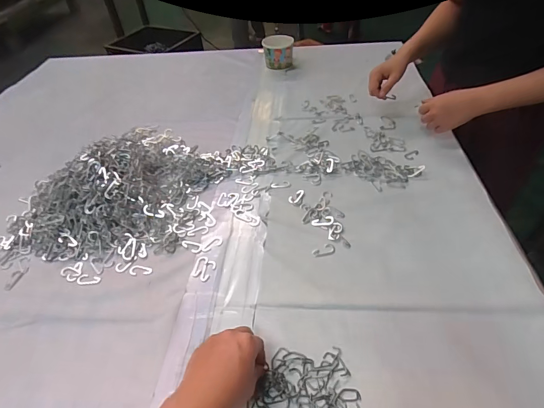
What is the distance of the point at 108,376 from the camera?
446 mm

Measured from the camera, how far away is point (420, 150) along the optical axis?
731mm

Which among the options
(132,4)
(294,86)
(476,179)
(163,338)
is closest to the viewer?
(163,338)

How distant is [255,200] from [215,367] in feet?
1.175

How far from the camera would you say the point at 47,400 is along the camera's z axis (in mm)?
431

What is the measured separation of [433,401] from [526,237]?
1196 millimetres

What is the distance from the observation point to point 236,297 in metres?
0.511

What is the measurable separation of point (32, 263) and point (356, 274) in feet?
1.759

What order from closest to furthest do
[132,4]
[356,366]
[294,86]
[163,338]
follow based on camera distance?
[356,366] < [163,338] < [294,86] < [132,4]

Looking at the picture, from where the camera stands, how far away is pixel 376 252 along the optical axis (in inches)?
21.97

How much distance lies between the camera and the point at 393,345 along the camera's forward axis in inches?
17.65

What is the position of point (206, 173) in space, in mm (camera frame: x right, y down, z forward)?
(-133, -63, 714)

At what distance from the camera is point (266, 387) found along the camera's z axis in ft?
1.362

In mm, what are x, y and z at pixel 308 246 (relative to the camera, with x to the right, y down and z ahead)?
(59, 69, 568)

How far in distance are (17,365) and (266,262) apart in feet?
1.196

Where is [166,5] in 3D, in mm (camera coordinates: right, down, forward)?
(-722, -1356, 2395)

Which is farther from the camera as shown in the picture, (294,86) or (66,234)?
(294,86)

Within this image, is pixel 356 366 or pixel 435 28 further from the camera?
pixel 435 28

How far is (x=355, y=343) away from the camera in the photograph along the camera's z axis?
447mm

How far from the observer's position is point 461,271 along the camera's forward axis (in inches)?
20.81

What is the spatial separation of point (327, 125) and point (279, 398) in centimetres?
60.1

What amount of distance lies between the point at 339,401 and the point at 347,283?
6.19 inches
